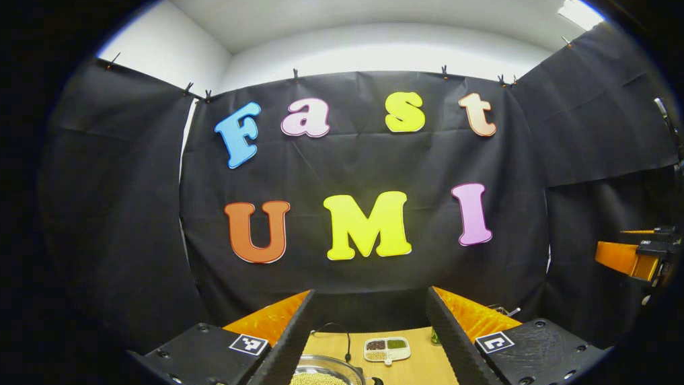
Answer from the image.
Operator: Find the distance between the surface at (332,187) and the surface at (222,180). Answer in inches. Tell me briefly.
Robot: Somewhere around 20.3 inches.
Operator: Can you tell if the surface at (222,180) is closer to the camera than the surface at (292,75)? (yes/no)
Robot: Yes.
Operator: Are the camera and the surface at (455,201) separated by more than 60 inches? (yes/no)
Robot: No.
Operator: Give the depth of the surface at (214,306) relative to the camera. Answer in inches. Tell me briefly.
Robot: About 30.2 inches.
Operator: Does the surface at (403,153) fall at a range of less than 20 inches from the camera? (yes/no)
Robot: No.
Operator: Compute the depth of the surface at (332,187) in camera coordinates. Answer in inches. Tell me briefly.
Robot: Roughly 33.3 inches from the viewpoint.
Operator: Checking: how far is the surface at (528,192) from my camera right now in inches? Tell me briefly.
Robot: Close to 27.2 inches.
Operator: How much distance lies between the surface at (292,75) and the surface at (403,153), point to point in inches? Tell me briefly.
Robot: ~31.3 inches
